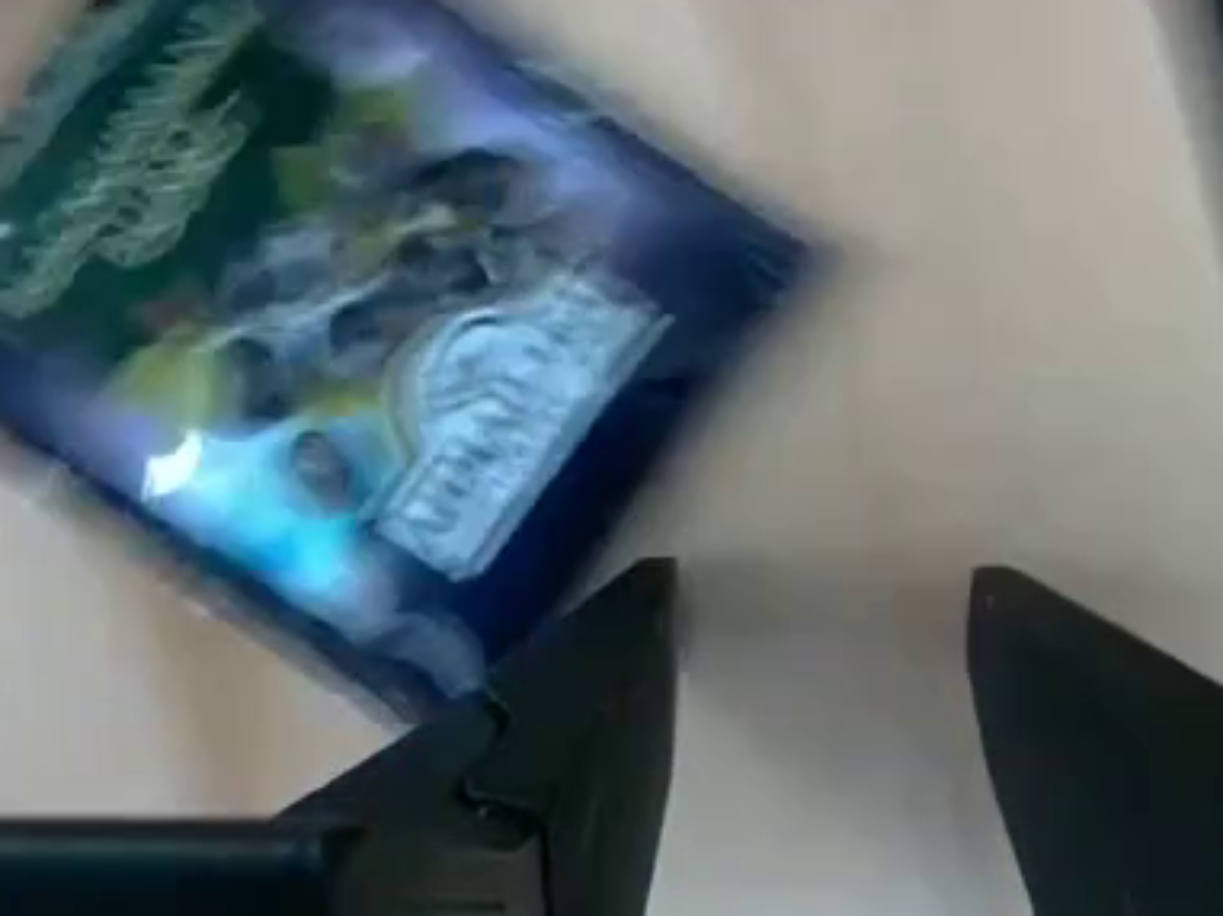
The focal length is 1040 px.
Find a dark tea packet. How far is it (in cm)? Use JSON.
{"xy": [340, 350], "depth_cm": 9.9}
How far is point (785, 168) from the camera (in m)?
0.103
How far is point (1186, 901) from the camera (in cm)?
6.6
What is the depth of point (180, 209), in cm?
9.9
